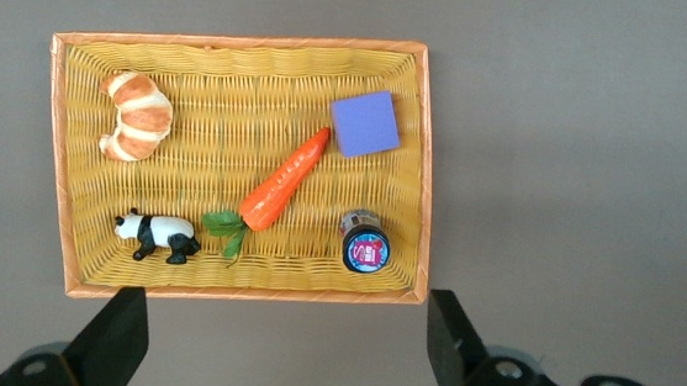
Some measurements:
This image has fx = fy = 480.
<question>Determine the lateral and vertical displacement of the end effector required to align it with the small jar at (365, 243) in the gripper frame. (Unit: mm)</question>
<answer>right: 59, down: 74</answer>
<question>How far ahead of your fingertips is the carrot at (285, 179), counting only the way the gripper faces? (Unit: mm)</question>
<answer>372</answer>
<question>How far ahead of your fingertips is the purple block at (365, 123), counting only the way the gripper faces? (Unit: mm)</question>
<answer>341</answer>
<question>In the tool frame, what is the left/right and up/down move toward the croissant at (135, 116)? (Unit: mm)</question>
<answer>left: 184, up: 54</answer>
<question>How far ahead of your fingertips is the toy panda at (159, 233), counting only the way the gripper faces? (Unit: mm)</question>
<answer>368</answer>
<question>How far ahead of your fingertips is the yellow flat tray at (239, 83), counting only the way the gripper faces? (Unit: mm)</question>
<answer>402</answer>
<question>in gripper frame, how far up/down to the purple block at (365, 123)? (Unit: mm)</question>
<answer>up: 46</answer>
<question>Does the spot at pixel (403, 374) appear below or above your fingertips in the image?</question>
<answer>below</answer>
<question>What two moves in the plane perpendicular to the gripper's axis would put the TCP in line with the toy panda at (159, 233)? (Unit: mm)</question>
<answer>left: 168, down: 79</answer>
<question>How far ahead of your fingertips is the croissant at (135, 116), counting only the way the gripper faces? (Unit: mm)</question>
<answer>349</answer>
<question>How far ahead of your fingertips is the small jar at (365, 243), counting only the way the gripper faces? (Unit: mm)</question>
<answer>318</answer>
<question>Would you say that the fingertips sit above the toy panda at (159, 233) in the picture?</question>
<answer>no</answer>
